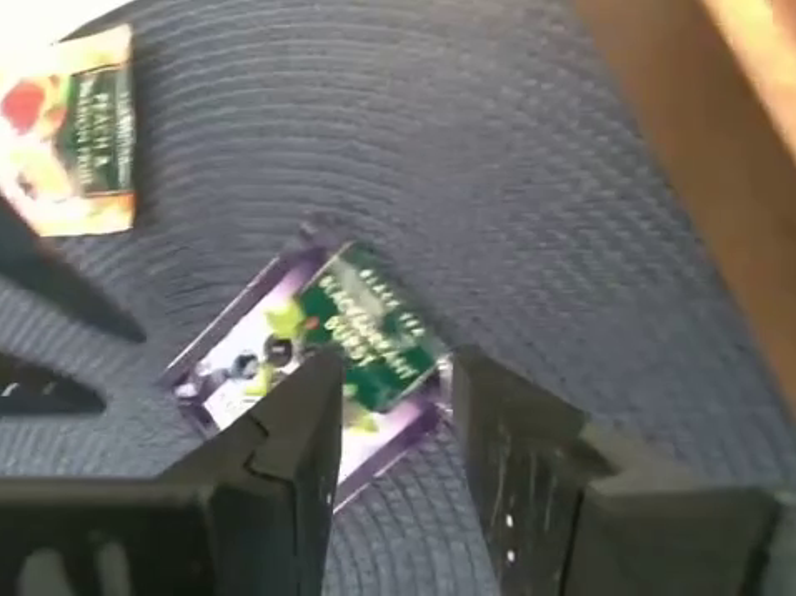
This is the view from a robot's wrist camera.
1. how much the gripper must go left-right, up-down and front-back for touching the packet at (322, 298) (cm)? Roughly is fine. Number only. Use signs: + is right and up and forward.
(-2, +0, +5)
